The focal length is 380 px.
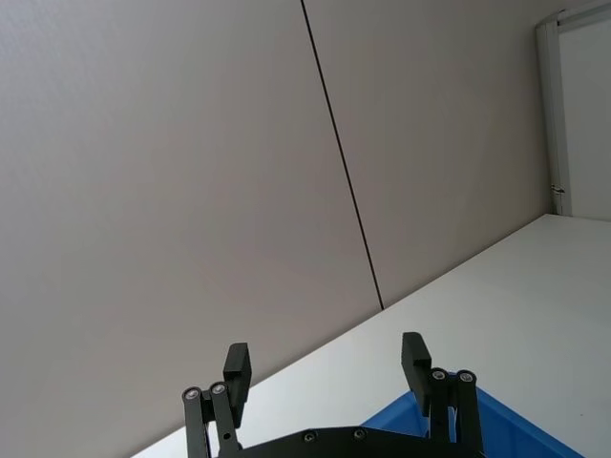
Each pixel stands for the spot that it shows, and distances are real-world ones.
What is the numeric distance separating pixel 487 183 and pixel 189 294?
53.2 cm

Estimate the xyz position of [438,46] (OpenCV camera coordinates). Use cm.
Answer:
(20.3, -27.4, 57.7)

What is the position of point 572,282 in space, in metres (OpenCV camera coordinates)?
(0.379, 0.085, 0.533)

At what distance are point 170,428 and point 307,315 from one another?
22.4 centimetres

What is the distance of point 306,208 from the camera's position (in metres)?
0.51

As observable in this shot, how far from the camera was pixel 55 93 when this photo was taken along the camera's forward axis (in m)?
0.37

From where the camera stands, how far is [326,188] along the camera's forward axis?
1.718 feet

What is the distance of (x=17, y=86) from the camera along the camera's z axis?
36.0 cm

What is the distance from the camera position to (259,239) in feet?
1.60

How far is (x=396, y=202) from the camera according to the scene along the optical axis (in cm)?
58.2

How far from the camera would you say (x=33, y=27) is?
1.178ft

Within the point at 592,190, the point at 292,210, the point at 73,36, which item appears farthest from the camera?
the point at 592,190

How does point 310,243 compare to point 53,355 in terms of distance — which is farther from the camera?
point 310,243

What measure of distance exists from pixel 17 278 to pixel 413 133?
0.54 m

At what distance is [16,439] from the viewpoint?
15.37 inches

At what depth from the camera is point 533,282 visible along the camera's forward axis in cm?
56.2

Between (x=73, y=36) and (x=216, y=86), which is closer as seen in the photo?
(x=73, y=36)

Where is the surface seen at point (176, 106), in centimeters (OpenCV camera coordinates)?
(-14.8, -13.3, 42.4)

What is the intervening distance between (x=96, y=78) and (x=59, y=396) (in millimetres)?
343

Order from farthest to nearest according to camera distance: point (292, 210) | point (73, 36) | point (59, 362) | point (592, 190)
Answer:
point (592, 190), point (292, 210), point (59, 362), point (73, 36)

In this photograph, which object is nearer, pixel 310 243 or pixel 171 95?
pixel 171 95

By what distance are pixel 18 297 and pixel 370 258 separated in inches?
17.22

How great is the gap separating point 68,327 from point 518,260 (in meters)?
0.65
